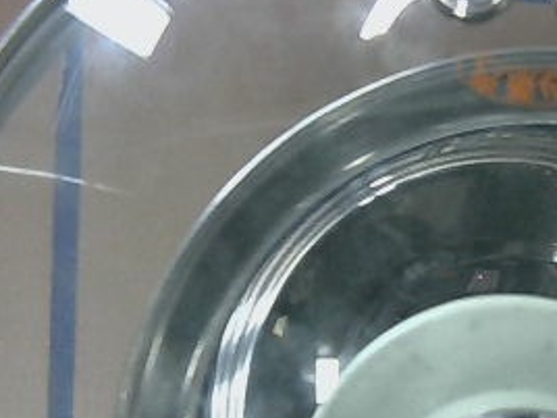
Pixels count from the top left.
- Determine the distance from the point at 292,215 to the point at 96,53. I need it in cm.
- approximately 5.5 centimeters
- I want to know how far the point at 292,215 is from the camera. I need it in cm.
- approximately 20.3 centimeters
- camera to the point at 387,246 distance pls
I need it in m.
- approximately 0.202 meters
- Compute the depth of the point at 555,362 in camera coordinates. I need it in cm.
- approximately 14.4 centimeters
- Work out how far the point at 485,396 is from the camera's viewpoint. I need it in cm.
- approximately 14.2 centimeters
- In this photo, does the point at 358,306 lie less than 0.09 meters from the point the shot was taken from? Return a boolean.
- false
